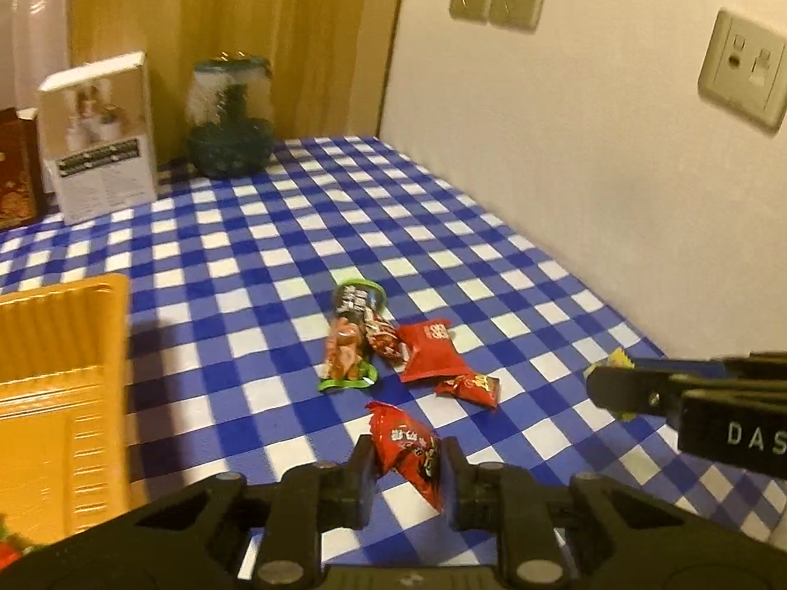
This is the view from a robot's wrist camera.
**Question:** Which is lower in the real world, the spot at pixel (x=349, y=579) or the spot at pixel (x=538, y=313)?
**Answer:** the spot at pixel (x=538, y=313)

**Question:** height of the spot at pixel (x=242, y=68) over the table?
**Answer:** 0.158 m

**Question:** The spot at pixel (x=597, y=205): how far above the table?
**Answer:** 0.088 m

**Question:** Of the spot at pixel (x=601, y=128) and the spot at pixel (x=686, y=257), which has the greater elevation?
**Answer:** the spot at pixel (x=601, y=128)

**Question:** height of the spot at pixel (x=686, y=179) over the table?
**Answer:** 0.164 m

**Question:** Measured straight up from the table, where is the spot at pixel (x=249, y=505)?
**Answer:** 0.149 m

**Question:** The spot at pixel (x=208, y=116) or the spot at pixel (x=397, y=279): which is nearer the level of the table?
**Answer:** the spot at pixel (x=397, y=279)

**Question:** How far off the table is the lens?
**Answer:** 0.242 m

